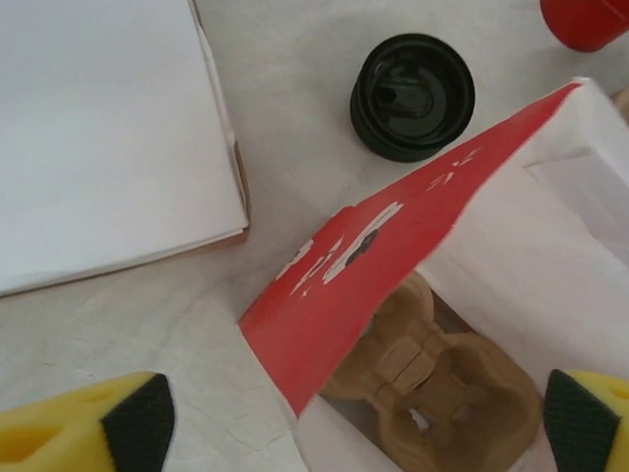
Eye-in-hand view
1. Imagine someone sliding the spare black lid at column 412, row 96 over to the white box at column 92, row 116. Right or left, in the image?
Left
2. Is the gripper to the left or right of the bagged carrier at column 455, row 390 in the image?
Left
3. On screen, must the spare black lid at column 412, row 96 move down or up to reach the bagged carrier at column 455, row 390?
Down
4. Compared with the white box at column 92, row 116, is the bagged carrier at column 455, row 390 down or up in the picture?
Down
